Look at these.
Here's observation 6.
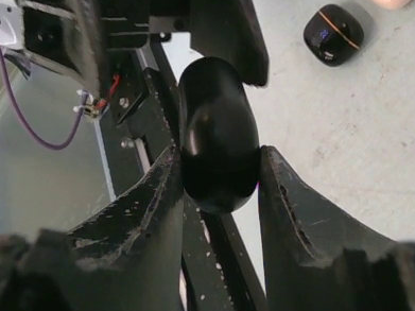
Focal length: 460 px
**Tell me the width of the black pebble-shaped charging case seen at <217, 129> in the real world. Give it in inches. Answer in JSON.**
{"estimate_in": 0.9}

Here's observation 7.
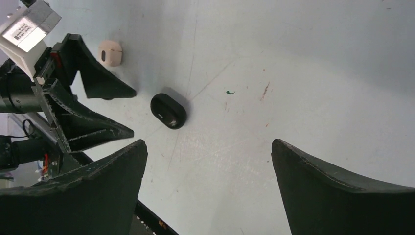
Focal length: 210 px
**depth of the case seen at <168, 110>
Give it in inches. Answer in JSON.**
{"estimate_in": 12.0}

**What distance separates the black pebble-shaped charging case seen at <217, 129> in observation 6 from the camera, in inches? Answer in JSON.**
{"estimate_in": 5.2}

